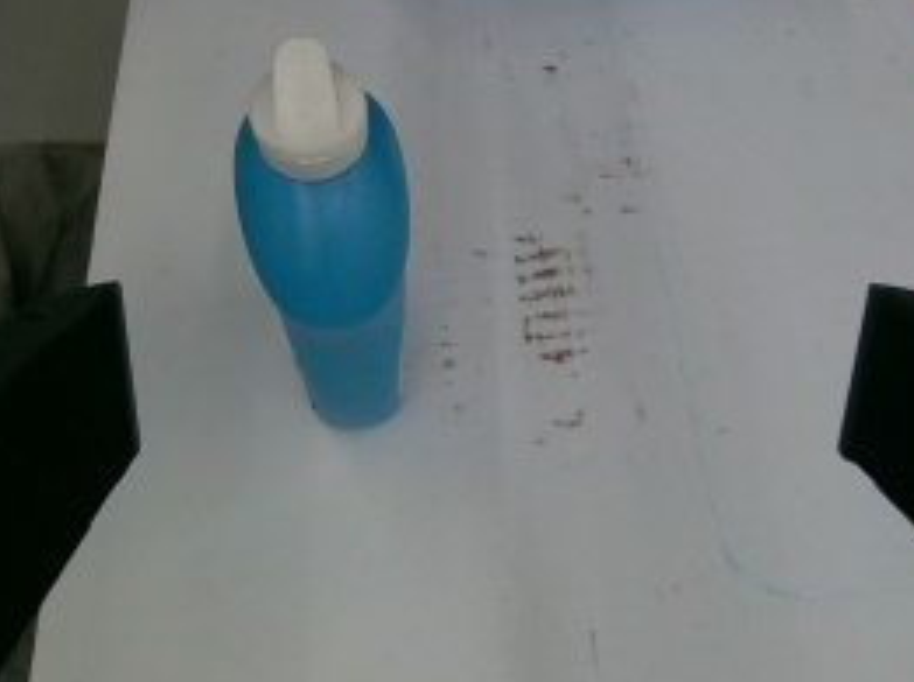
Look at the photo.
(1) If the white cap located at (306, 117) were slid sideways to the farther side edge of the photo, which edge would it reach, left or right?
Solution: right
(2) Between saying the white cap located at (306, 117) is on the photo's right and saying it is on the photo's left, which is the mistake, the second or the first?
Solution: the first
